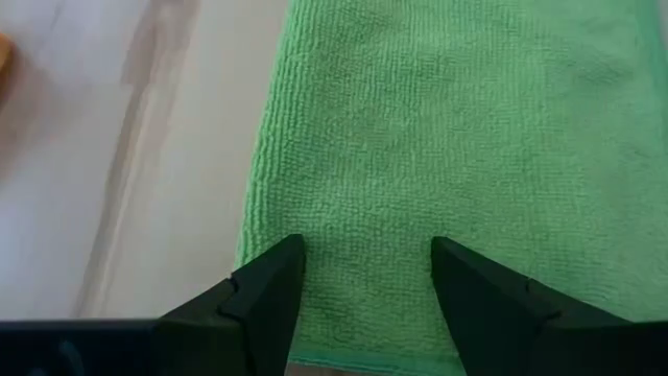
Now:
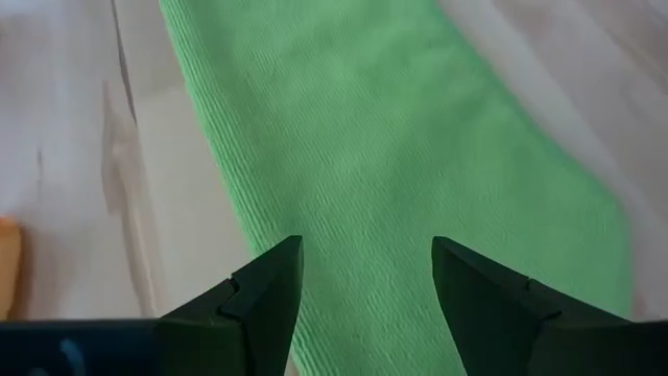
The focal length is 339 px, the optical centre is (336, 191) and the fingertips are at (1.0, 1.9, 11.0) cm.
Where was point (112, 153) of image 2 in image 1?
[158, 15]
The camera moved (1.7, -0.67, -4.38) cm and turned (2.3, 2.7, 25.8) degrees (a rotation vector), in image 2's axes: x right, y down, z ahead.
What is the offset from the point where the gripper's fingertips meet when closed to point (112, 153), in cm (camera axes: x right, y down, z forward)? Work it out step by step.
Match in image 1: (158, 15)
Lens distortion: small
Without the rotation = (158, 15) rotated by (-2.3, -2.7, -25.8) degrees = (83, 126)
Shift in x = 83 - 112 = -29 px
Pixels from centre = 83 - 336 = -253 px
Depth = (focal length × move right - pixels from centre × move ahead) / shift = (339 × 1.7 - (-253) × (-4.38)) / (-29) = (576.3 - 1108.14) / (-29) = -531.84 / (-29) = 18.3 cm
Right of the camera = (x - centre x) × depth / focal length = (112 - 336) × 18.3 / 339 = -12.1 cm
Down from the camera = (y - centre y) × depth / focal length = (153 - 191) × 18.3 / 339 = -2.1 cm
From the fingertips = (right, down, depth) - fingertips = (-12.1, -2.1, 18.3) - (1.0, 1.9, 11.0) = (-13.1, -4.0, 7.3) cm
Is that point where the fingertips would close? no
